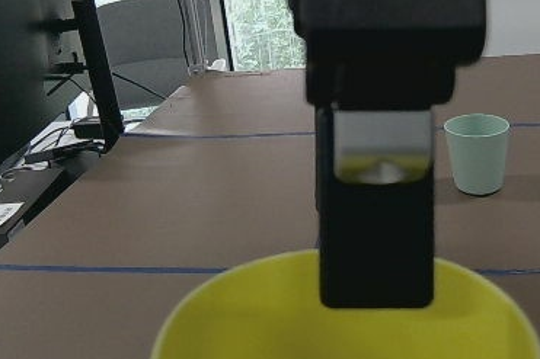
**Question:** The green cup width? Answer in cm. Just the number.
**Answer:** 6.6

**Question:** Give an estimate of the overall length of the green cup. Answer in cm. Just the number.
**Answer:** 10.5

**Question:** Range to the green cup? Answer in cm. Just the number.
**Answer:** 80.9

